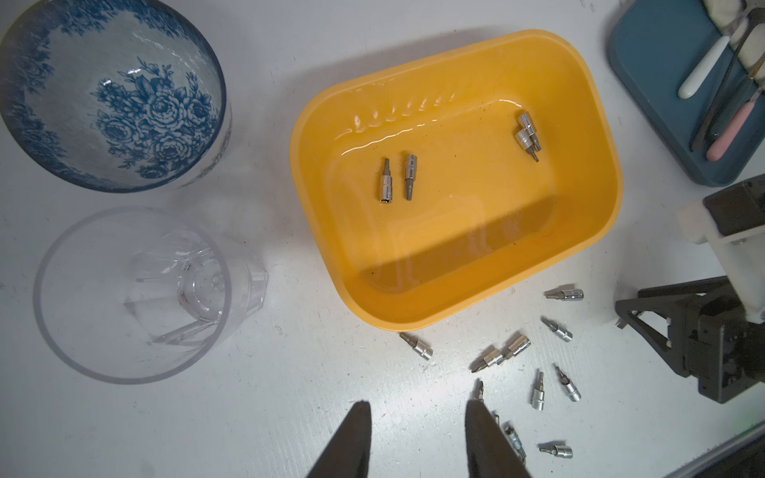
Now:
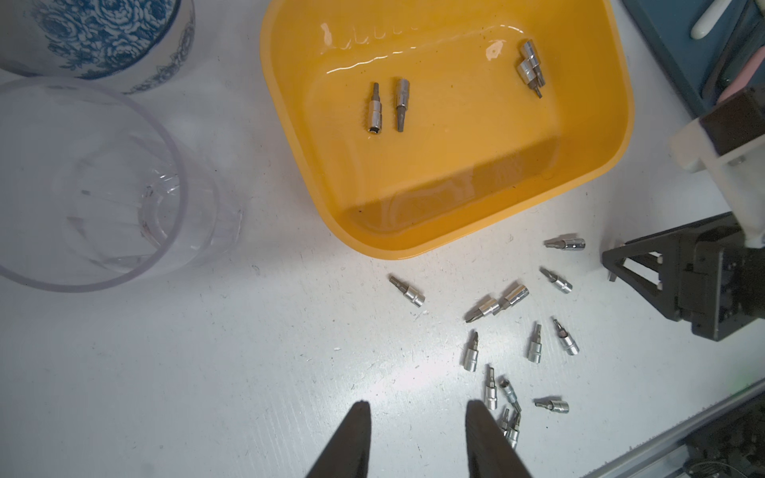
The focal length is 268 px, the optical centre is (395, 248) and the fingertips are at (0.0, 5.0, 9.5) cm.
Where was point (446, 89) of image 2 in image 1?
[450, 159]
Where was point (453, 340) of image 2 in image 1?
[459, 389]
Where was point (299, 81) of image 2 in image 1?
[319, 164]
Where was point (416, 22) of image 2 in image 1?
[422, 106]
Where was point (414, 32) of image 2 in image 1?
[421, 113]
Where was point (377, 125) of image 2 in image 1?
[388, 197]
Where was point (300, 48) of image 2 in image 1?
[321, 141]
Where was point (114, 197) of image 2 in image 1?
[160, 279]
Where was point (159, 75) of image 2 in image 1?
[201, 174]
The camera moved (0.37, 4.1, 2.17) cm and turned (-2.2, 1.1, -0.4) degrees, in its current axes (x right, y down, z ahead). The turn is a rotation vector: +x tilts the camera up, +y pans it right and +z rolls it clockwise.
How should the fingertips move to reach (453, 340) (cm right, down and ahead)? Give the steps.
Match in image 1: (459, 389)
Lens distortion: small, but non-square pixels can throw off triangulation
Estimated depth ≈ 24.8 cm
Right of the camera ≈ 5.3 cm
Down from the camera ≈ 7.9 cm
Offset = (right, down, depth) − fingertips = (5.3, 7.9, 24.8) − (0.0, 5.0, 9.5) = (5.3, 2.9, 15.3) cm
Between the fingers? no
